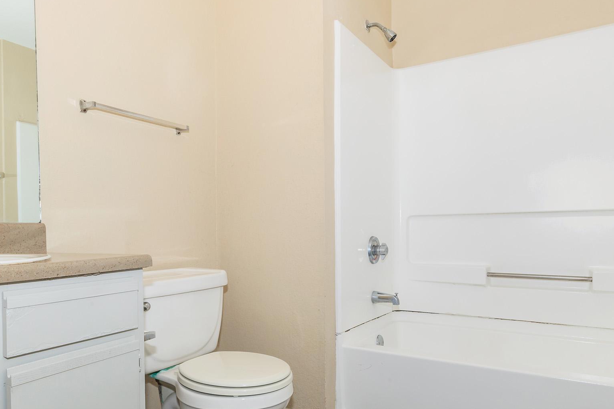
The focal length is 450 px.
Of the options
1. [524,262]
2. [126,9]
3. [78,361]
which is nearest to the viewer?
[78,361]

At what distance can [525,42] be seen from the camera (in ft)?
7.88

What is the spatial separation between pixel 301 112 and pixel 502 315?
4.77 ft

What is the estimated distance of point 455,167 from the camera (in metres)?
2.51

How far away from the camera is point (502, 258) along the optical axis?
236 centimetres

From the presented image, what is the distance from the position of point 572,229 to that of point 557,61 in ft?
2.73

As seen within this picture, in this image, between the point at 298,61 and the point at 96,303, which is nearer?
the point at 96,303

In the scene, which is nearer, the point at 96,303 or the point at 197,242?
the point at 96,303

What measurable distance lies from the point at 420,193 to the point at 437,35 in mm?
901

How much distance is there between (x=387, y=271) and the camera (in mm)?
2525

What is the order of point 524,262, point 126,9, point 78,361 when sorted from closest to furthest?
point 78,361, point 126,9, point 524,262

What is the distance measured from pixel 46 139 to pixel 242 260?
1014mm

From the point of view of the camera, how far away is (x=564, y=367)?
210 centimetres

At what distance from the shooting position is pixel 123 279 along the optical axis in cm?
128

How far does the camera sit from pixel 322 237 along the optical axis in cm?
200

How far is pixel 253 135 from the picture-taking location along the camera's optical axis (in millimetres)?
2249

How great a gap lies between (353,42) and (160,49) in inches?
35.9

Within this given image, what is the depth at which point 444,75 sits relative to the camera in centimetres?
257

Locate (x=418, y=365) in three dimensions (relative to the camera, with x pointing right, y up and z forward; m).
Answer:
(0.46, -0.67, 1.84)

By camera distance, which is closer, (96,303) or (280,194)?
(96,303)

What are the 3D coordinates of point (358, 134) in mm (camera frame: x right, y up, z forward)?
(255, 343, 2285)

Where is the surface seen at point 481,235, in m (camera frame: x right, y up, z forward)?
(0.93, -0.17, 2.42)

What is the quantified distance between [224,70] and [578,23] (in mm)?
1770
